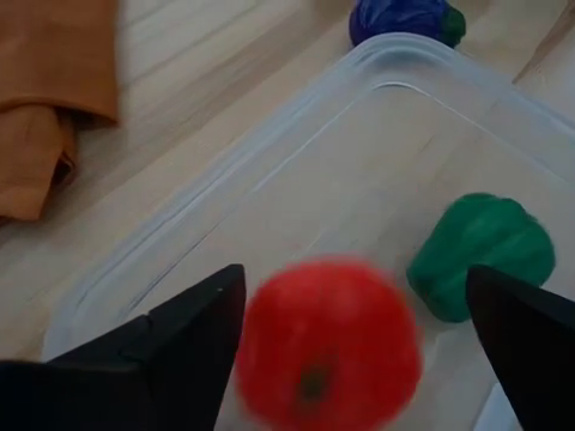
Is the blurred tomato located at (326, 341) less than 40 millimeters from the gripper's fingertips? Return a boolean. True
